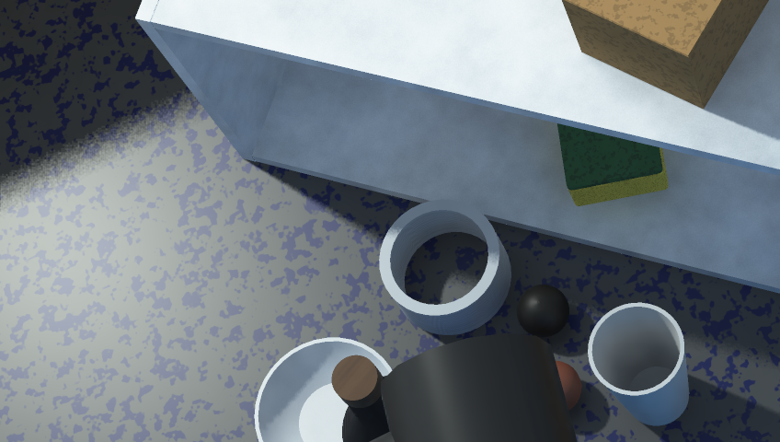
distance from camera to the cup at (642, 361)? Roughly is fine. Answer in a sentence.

I'd estimate 1.8 m.

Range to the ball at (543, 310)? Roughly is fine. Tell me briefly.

Maybe 1.8 m.

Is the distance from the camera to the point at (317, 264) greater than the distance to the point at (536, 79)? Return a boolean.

True

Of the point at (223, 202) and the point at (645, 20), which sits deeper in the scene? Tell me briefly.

The point at (223, 202), by depth.

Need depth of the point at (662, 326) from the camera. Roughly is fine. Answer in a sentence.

I'd say 1.7 m.

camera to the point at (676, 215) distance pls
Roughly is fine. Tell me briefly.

Close to 1.8 m.

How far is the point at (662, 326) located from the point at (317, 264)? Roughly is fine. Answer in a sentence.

I get 0.3 m.

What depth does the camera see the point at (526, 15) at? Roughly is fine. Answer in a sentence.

The camera is 1.6 m from the point at (526, 15).

